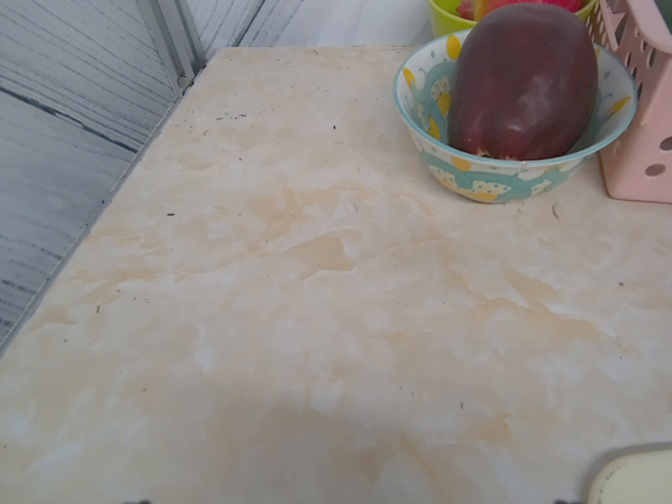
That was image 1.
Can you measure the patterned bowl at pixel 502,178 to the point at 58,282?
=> 24.4 centimetres
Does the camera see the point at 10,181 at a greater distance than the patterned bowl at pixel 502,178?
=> Yep
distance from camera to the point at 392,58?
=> 34.7 centimetres
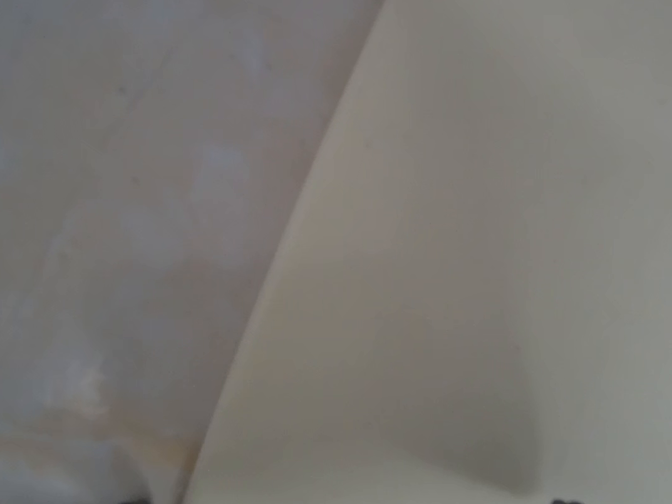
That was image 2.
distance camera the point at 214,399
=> 8.7 centimetres
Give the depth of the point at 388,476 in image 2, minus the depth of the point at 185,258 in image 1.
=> -14.0 centimetres
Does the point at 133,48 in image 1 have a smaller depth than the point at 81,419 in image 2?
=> Nope
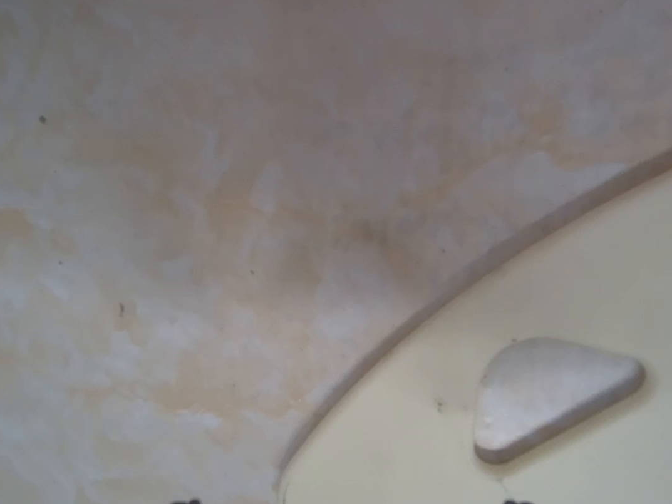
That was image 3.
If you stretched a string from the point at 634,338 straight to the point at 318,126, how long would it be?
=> 9.0 centimetres
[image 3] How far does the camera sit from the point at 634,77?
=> 8.9 centimetres
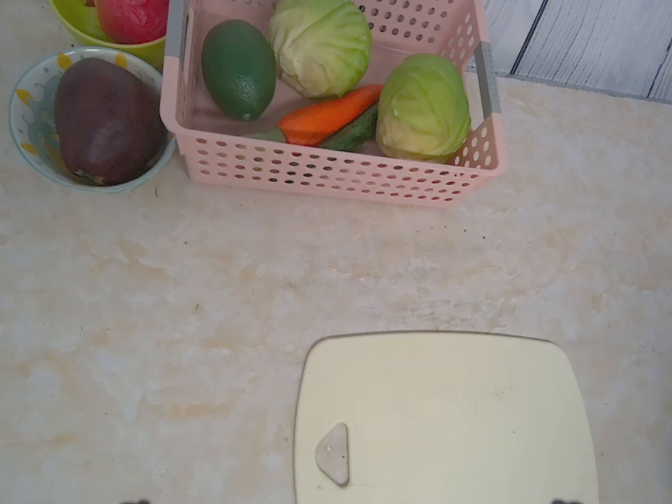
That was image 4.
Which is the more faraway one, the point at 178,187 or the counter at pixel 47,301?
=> The point at 178,187
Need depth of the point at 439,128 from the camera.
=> 38.7 centimetres
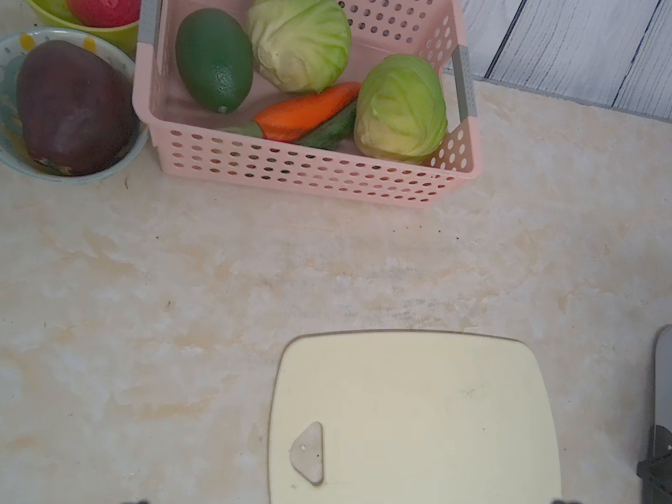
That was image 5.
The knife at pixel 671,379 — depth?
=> 50.2 centimetres
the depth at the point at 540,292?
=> 47.9 centimetres
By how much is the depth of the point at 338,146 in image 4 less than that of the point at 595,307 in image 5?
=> 8.5 centimetres
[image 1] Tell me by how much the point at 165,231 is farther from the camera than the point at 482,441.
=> 8.9 centimetres
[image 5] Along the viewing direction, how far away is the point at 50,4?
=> 36.3 centimetres
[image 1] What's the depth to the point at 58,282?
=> 23.6 centimetres
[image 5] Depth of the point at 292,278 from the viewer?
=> 38.4 centimetres
